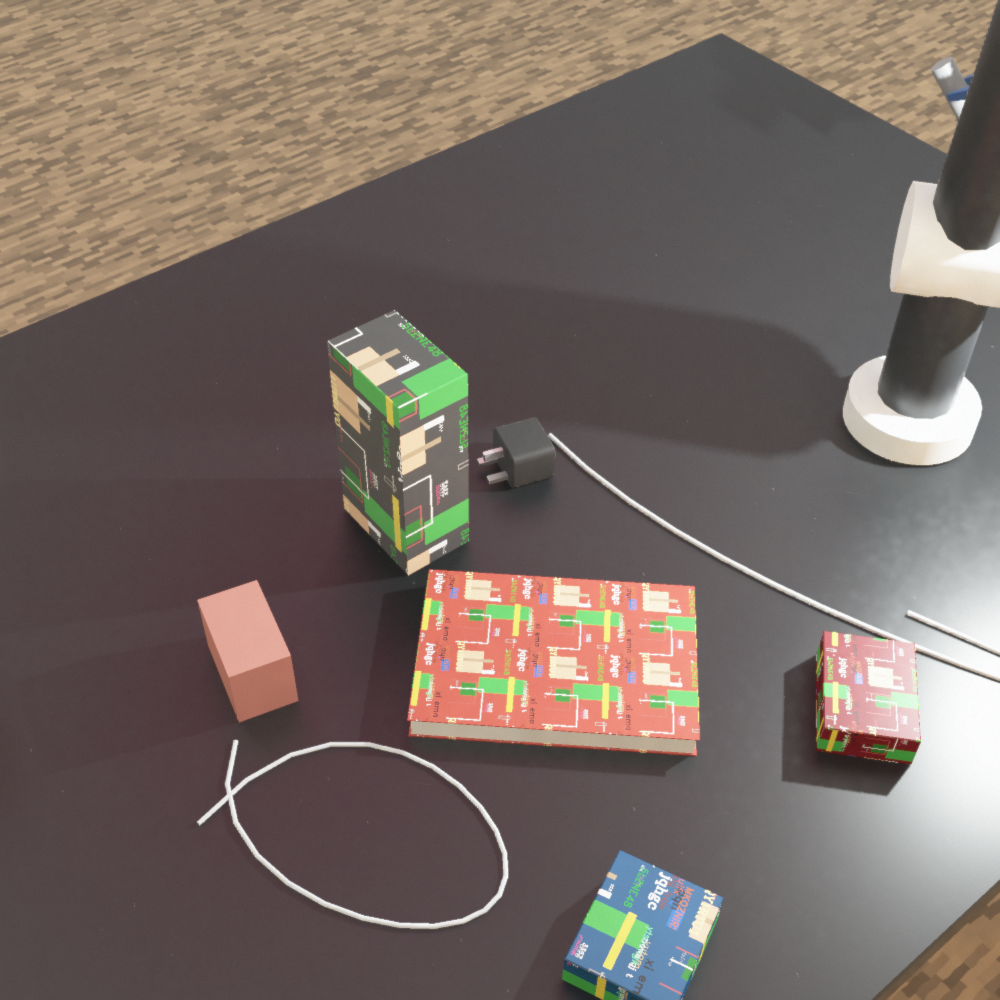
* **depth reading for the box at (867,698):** 95 centimeters
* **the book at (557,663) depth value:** 98 centimeters
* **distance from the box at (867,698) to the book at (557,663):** 22 centimeters
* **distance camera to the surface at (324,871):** 88 centimeters
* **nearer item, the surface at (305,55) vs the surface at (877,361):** the surface at (877,361)
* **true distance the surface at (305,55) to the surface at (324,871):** 235 centimeters
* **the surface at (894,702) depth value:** 95 centimeters
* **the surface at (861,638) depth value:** 98 centimeters
